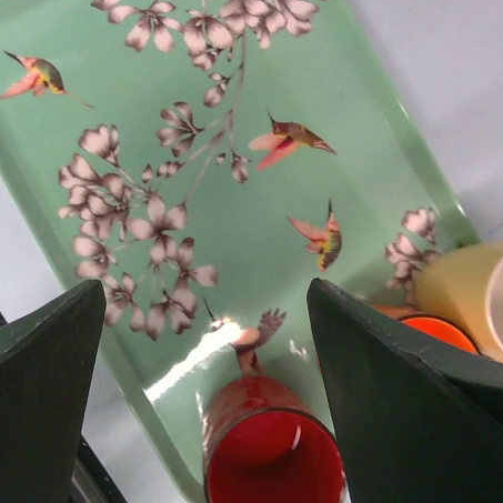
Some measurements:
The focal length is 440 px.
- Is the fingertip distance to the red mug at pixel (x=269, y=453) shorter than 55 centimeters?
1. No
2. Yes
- 2
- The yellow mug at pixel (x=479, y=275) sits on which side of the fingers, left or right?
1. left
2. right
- 2
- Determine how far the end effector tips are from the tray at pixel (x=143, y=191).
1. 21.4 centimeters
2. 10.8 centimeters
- 1
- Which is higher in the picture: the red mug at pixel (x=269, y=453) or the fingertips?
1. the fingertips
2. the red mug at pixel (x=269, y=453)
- 1
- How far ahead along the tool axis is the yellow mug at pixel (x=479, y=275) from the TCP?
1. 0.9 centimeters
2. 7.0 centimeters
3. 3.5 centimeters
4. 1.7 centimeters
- 2
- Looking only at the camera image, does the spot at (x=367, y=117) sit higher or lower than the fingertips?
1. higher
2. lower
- 1
